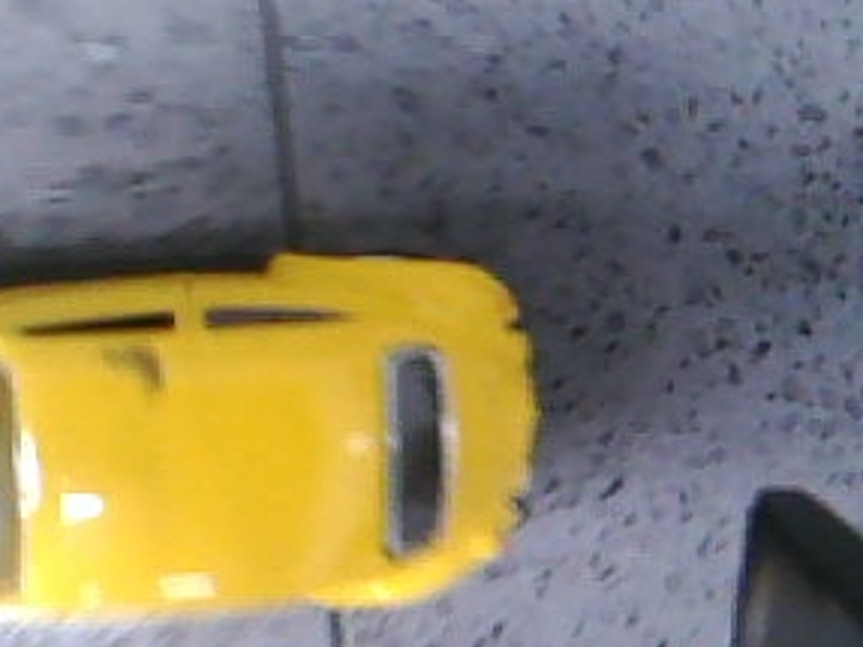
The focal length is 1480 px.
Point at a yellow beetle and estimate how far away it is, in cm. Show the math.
Pixel: (299, 431)
Endpoints: (122, 279), (131, 613)
Apparent span = sqrt((131 - 122)^2 + (613 - 279)^2) = 334 px
Physical span: about 4.0 cm
Depth = focal length * physical span / apparent span = 1480 * 4.0 / 334 = 17.7 cm
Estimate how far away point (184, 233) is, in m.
0.207
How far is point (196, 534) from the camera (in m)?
0.163
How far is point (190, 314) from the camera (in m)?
0.173
